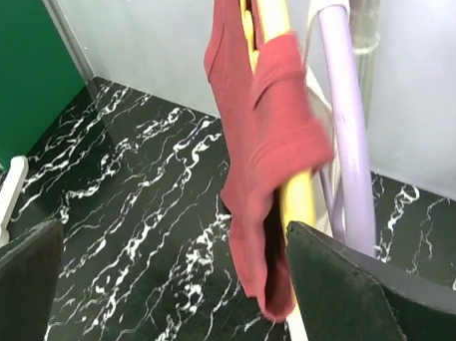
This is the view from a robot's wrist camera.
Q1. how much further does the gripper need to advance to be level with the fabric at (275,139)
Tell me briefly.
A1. 3.4 centimeters from the fingertips.

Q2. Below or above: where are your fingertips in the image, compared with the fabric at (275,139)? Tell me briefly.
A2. The fingertips appear below the fabric at (275,139) in the image.

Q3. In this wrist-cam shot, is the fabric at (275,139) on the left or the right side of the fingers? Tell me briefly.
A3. right

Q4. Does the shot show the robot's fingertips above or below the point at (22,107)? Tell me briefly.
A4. The robot's fingertips appear below the point at (22,107) in the shot.

